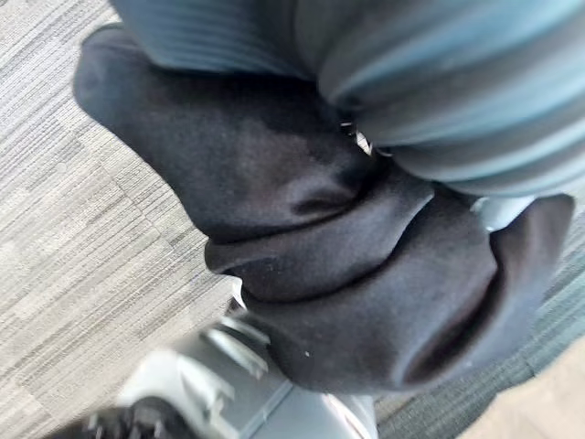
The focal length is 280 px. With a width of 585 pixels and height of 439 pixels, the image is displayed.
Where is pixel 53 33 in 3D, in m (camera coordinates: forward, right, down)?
(0.624, -0.566, -0.446)

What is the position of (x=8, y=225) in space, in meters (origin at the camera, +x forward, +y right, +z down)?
(0.639, -0.679, -0.006)

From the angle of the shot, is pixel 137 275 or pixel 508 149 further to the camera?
pixel 137 275

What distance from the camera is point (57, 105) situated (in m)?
0.64

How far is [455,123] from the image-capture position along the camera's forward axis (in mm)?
63

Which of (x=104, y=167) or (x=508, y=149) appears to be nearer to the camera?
(x=508, y=149)

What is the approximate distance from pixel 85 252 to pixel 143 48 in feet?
2.45

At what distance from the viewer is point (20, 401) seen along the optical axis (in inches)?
26.65

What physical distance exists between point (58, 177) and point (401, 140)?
832mm

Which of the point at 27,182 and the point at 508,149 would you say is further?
the point at 27,182

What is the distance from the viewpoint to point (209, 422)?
0.498ft

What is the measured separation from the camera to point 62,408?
27.26 inches

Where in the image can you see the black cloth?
(302, 228)

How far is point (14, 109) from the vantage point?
2.054 feet

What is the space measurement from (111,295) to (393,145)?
2.612 feet

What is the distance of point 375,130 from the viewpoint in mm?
75

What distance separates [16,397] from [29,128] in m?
0.66

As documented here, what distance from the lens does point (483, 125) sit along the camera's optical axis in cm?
6.2
